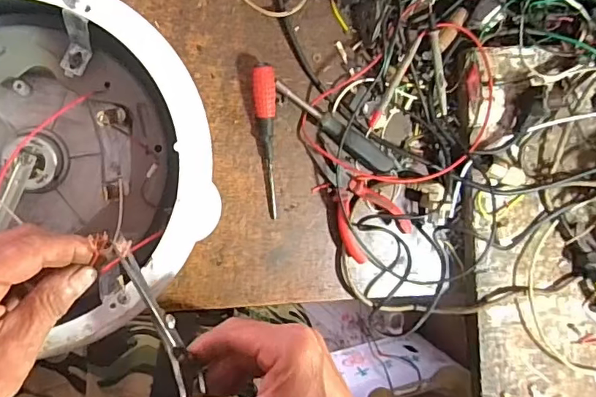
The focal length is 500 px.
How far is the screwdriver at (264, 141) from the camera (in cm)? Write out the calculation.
Opposite edges: (268, 65), (269, 216)
Actual size parallel to the image plane ~ 16.3 cm
Size in the image = sqrt((269 - 268)**2 + (216 - 65)**2) = 151 px
Depth = focal length * actual size / size in the image = 500 * 16.3 / 151 = 54.0 cm
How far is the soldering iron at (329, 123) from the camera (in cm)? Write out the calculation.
Opposite edges: (277, 91), (399, 170)
Actual size parallel to the image plane ~ 16.0 cm
Size in the image = sqrt((399 - 277)**2 + (170 - 91)**2) = 145 px
Depth = focal length * actual size / size in the image = 500 * 16.0 / 145 = 55.2 cm
